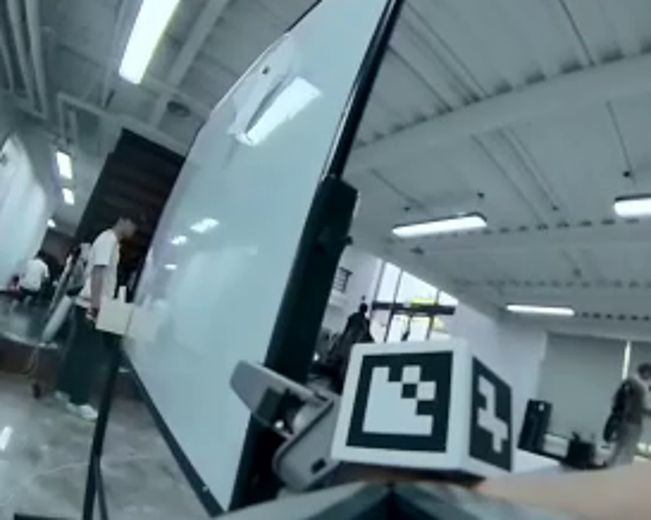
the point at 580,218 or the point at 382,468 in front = the point at 382,468
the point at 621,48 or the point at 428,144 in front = the point at 621,48
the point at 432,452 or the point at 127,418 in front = the point at 432,452
